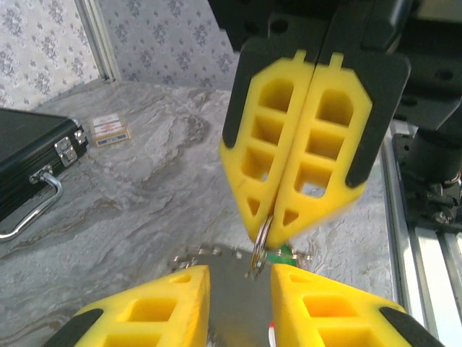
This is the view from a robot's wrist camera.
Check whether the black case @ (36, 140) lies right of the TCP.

No

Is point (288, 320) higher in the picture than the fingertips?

No

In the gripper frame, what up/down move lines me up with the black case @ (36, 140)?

Down: 5.6 centimeters

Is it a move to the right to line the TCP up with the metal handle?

No

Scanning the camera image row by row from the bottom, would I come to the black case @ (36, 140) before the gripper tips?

No

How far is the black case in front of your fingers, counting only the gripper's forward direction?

About 30.3 centimeters

